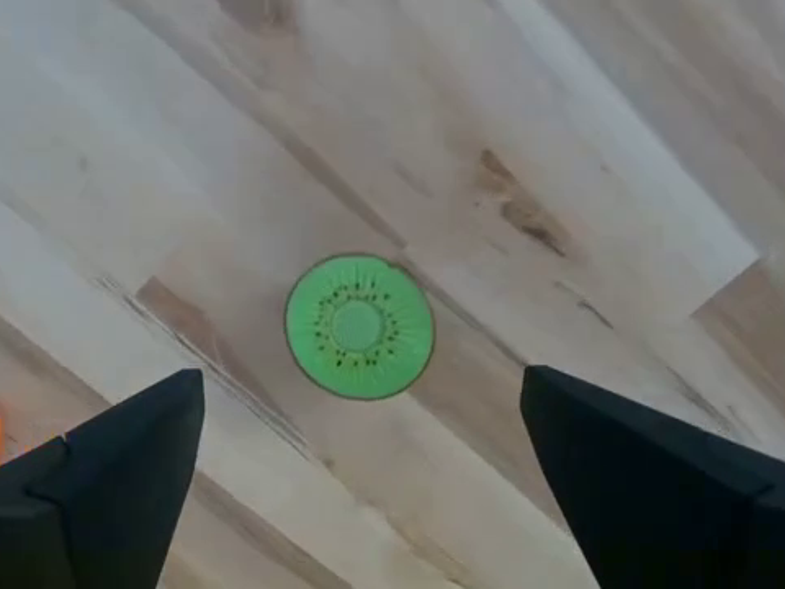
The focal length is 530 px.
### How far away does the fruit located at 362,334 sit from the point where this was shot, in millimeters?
The camera sees the fruit located at 362,334 at a depth of 174mm.

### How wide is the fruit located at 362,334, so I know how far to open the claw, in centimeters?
The estimated width of the fruit located at 362,334 is 4.8cm.

